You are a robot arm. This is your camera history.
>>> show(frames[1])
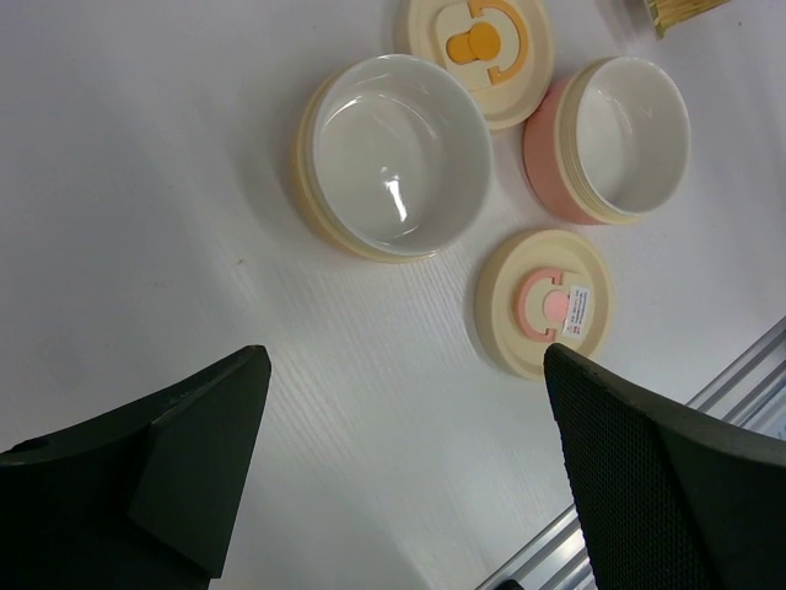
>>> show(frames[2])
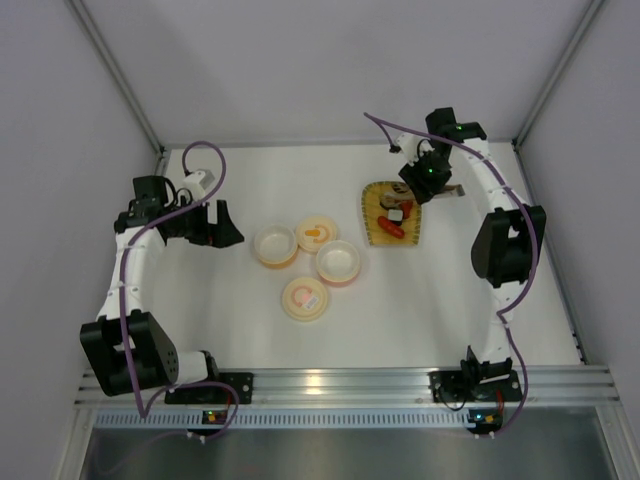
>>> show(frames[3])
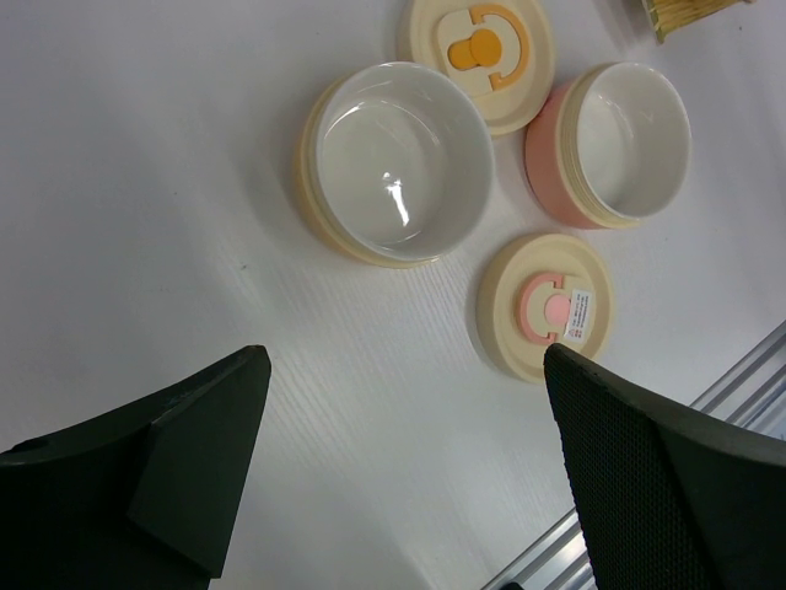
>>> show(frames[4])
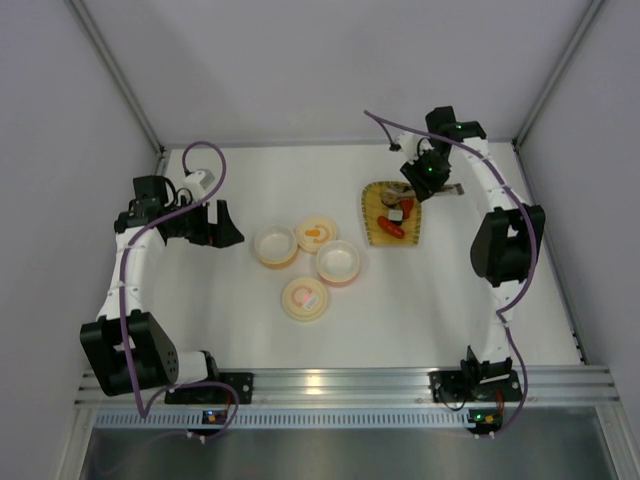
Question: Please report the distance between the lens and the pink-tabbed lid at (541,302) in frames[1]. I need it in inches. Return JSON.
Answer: {"estimate_in": 13.8}

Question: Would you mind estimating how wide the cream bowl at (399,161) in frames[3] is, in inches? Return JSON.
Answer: {"estimate_in": 4.5}

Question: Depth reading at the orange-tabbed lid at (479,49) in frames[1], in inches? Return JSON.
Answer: {"estimate_in": 12.4}

